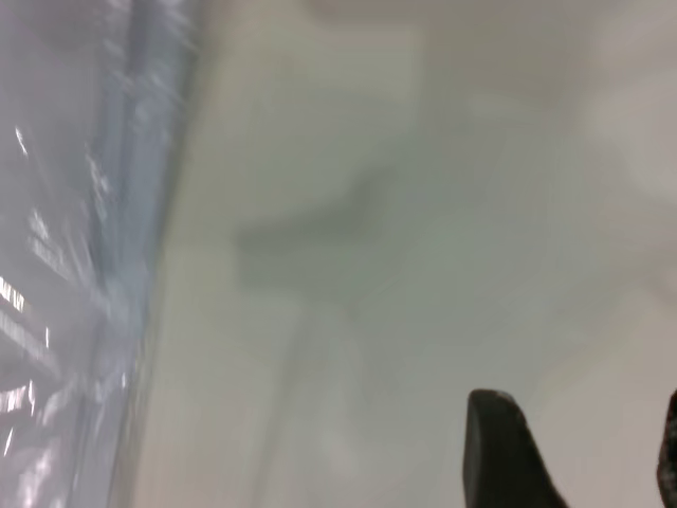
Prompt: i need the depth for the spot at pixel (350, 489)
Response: 25.5 centimetres

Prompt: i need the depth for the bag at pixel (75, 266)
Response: 20.5 centimetres

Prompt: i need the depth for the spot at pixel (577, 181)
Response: 21.1 centimetres

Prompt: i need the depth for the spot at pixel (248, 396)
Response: 23.3 centimetres

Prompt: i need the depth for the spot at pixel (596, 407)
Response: 25.1 centimetres

